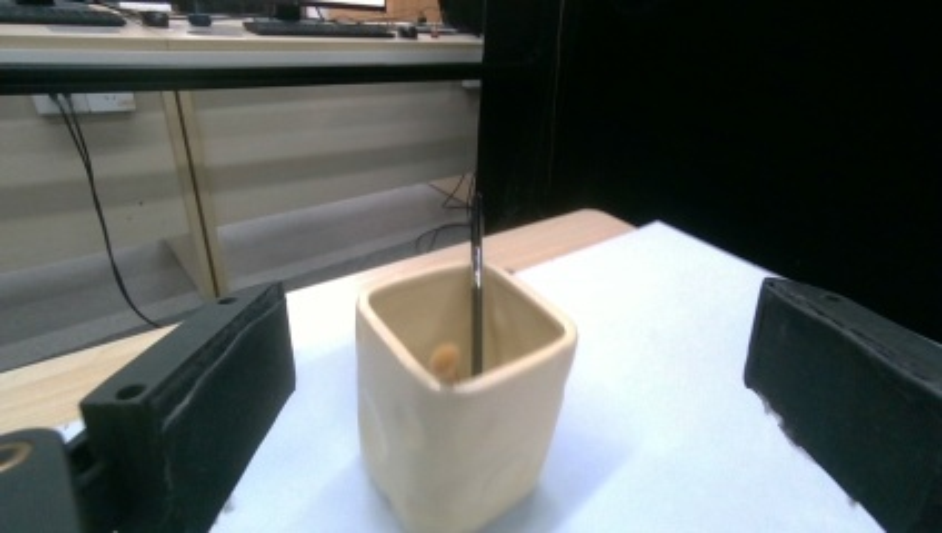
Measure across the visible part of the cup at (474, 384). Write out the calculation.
Physical span ≈ 9.6 cm
Endpoints: (358, 384), (565, 384)
Span in pixels = 565 − 358 = 207 px
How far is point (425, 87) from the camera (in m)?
1.616
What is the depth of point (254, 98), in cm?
127.6
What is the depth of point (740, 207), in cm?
109.2
